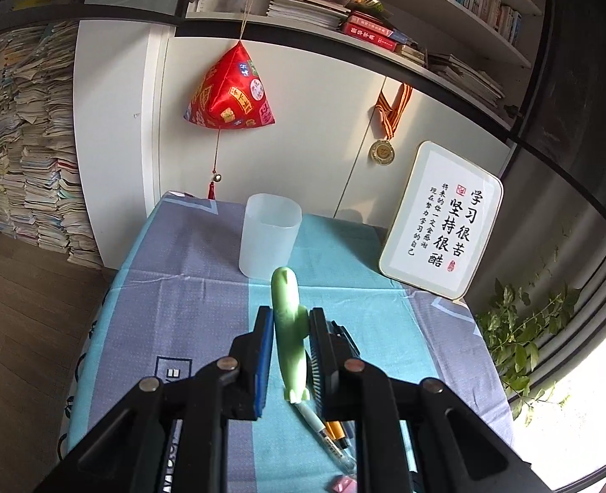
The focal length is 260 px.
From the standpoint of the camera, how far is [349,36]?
44.1 cm

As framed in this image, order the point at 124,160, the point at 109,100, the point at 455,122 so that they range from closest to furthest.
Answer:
the point at 109,100 < the point at 124,160 < the point at 455,122

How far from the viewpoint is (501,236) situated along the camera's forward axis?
2.381 feet

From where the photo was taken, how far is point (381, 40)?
0.447 metres

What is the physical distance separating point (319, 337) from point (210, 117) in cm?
44.9

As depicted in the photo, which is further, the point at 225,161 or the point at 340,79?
the point at 225,161

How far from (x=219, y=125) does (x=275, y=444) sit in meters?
0.526

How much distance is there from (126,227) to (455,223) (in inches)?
32.79

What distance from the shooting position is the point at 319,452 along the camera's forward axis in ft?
0.624

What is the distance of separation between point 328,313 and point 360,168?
0.460 meters

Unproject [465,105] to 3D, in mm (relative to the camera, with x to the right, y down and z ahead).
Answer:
(473, -406, 549)

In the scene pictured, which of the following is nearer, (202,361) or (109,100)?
(202,361)

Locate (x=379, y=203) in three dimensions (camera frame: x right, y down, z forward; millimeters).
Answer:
(227, -129, 736)

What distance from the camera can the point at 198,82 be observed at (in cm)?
46.9

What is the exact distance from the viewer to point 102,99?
39.0 centimetres

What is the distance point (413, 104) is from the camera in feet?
1.773

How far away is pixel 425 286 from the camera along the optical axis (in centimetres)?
41.4

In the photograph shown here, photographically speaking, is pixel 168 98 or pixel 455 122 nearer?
pixel 168 98

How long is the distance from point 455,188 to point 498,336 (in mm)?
448

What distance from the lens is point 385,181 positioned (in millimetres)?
689

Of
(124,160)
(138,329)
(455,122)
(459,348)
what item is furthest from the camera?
(455,122)

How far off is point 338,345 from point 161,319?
0.241m

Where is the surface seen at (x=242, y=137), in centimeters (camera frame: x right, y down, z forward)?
(-14.5, -26.6, 57.6)
